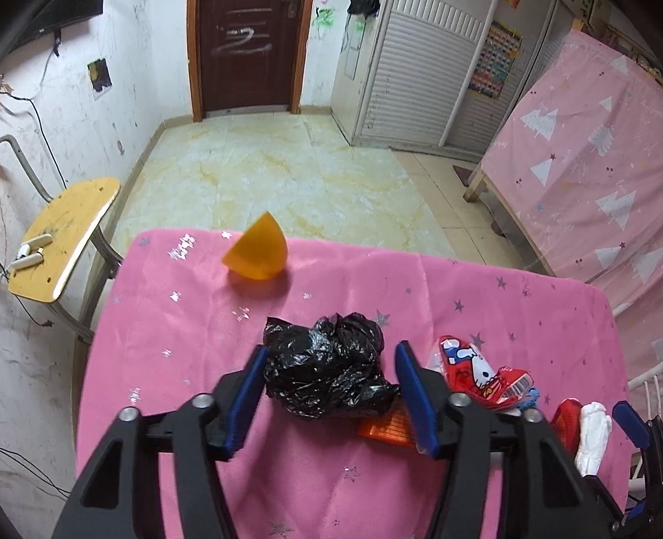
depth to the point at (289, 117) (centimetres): 191.4
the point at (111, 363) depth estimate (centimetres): 11.4
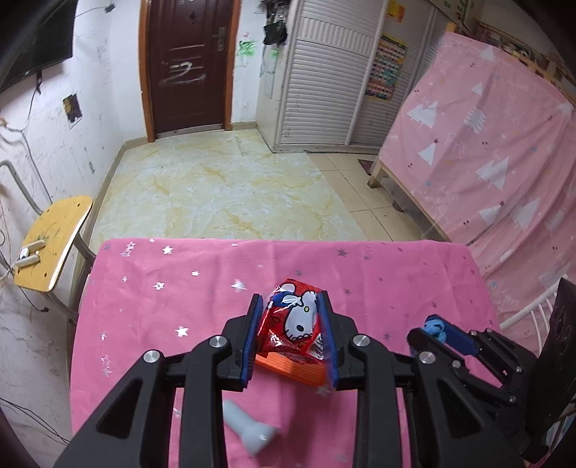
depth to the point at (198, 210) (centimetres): 129.1
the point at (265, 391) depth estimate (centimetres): 15.6
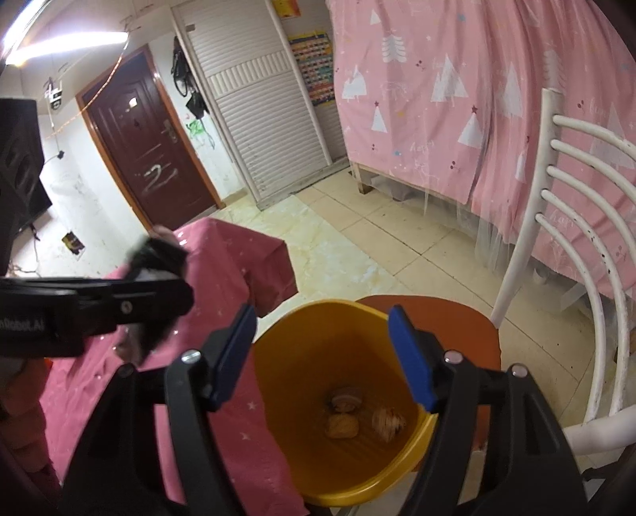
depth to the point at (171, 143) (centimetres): 192.7
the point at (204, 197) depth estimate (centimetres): 236.1
